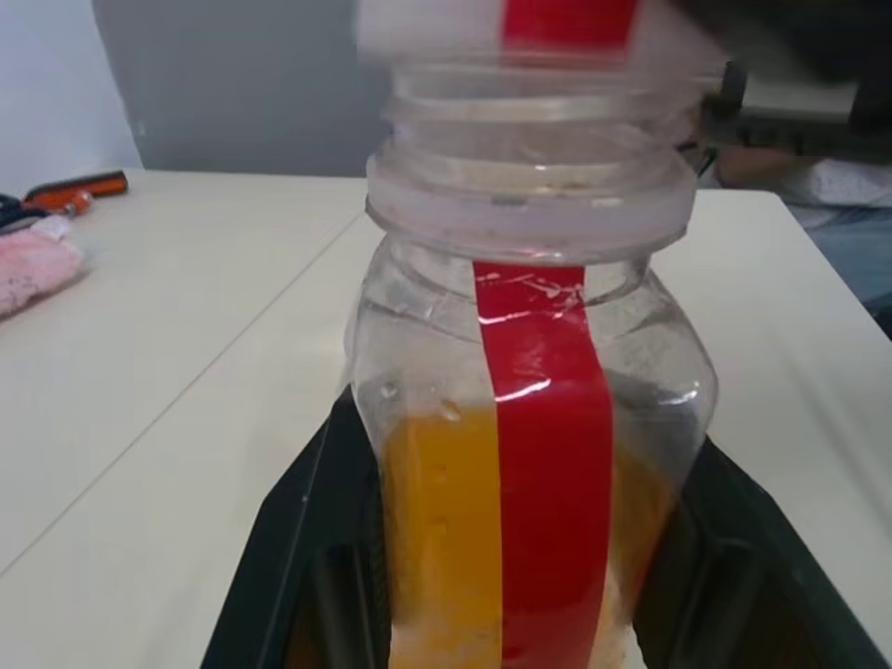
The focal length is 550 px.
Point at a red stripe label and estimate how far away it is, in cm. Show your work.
Pixel: (552, 396)
Edge pixels: (499, 467), (610, 459)
Size in pixels = √((610 − 499)² + (467 − 459)²) = 111 px
True size ≈ 1.2 cm
Distance = focal length × true size ÷ size in pixels = 550 × 1.2 ÷ 111 = 5.9 cm
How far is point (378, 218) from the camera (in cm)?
6.8
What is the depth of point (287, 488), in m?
0.064
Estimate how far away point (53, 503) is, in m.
0.239
